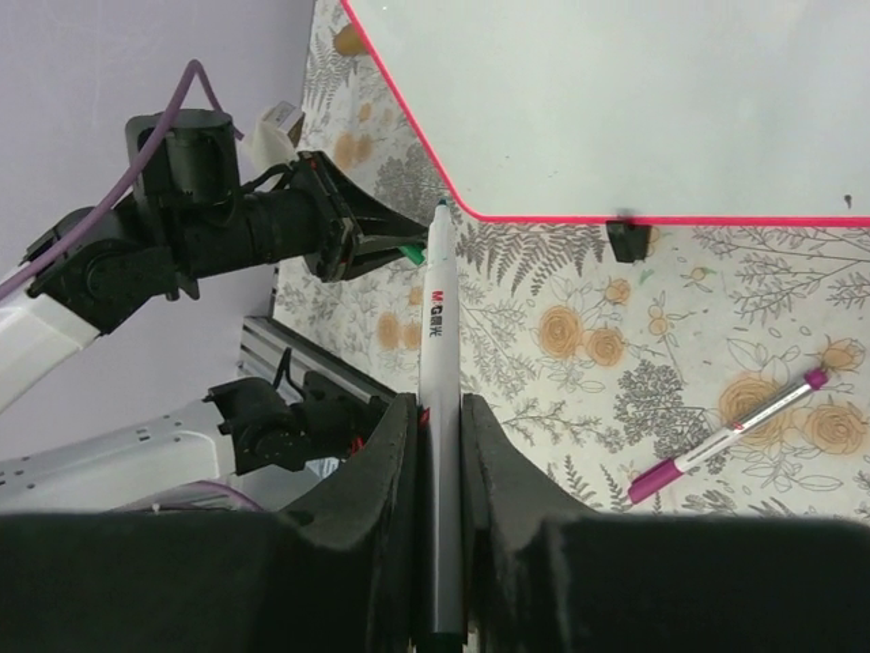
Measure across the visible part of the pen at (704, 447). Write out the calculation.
Physical size: about 14.3 cm
Edges: (628, 496), (825, 372)
Apparent size = sqrt((825 - 628)^2 + (496 - 372)^2) = 233 px
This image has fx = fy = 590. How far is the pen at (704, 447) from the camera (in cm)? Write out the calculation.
Distance from the camera = focal length * physical size / apparent size = 590 * 14.3 / 233 = 36.2 cm
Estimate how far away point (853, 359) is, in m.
0.303
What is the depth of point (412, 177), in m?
0.575
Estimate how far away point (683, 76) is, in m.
0.281
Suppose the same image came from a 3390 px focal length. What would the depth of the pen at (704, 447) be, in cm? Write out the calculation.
Distance from the camera = focal length * physical size / apparent size = 3390 * 14.3 / 233 = 208.1 cm
